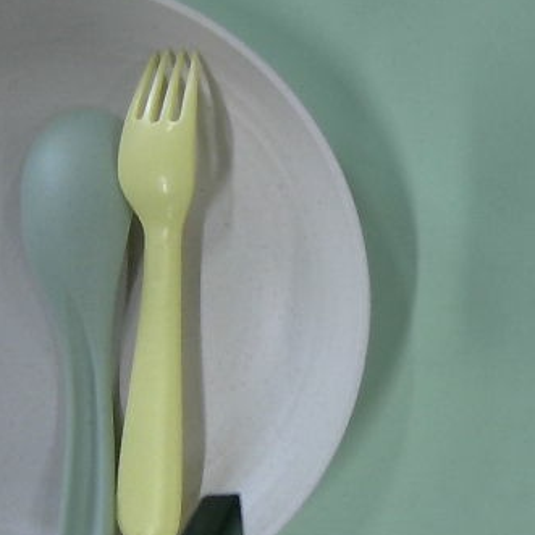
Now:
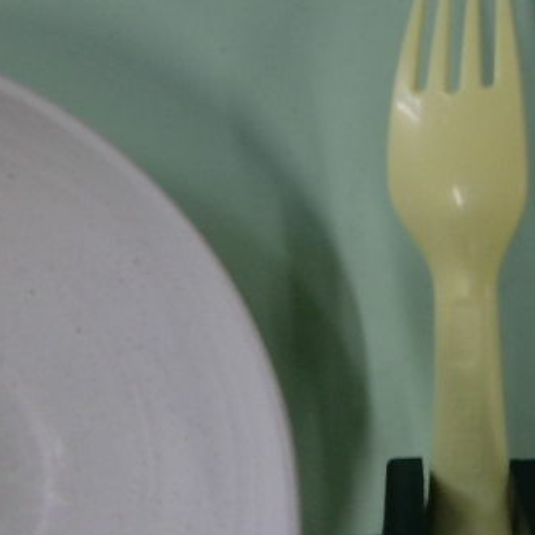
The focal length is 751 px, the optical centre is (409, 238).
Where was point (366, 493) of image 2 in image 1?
[418, 391]
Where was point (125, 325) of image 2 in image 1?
[281, 234]
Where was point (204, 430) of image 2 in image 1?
[318, 320]
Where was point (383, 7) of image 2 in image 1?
[508, 61]
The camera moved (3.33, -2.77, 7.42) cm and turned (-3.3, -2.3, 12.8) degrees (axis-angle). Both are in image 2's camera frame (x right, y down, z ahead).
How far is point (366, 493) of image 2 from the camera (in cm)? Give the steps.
Same point in image 1: (418, 391)
Lens distortion: small
Corrected for the turn = (418, 391) rotated by (3.3, 2.3, -12.8) degrees = (476, 338)
Parallax in y = 338 - 493 = -155 px
Pixels from centre = 338 - 238 = 100 px
Depth = (focal length * move down - pixels from centre * move ahead) / parallax = (751 * (-2.77) - 100 * 7.42) / (-155) = (-2080.27 - 742) / (-155) = -2822.27 / (-155) = 18.2 cm
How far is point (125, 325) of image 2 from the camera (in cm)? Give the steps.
Same point in image 1: (281, 234)
Lens distortion: small
Corrected for the turn = (281, 234) rotated by (3.3, 2.3, -12.8) degrees = (309, 216)
Parallax in x = 309 - 125 = 184 px
Pixels from centre = 309 - 409 = -100 px
Depth = (focal length * move right - pixels from centre * move ahead) / parallax = (751 * 3.33 - (-100) * 7.42) / 184 = (2500.83 - (-742)) / 184 = 3242.83 / 184 = 17.6 cm
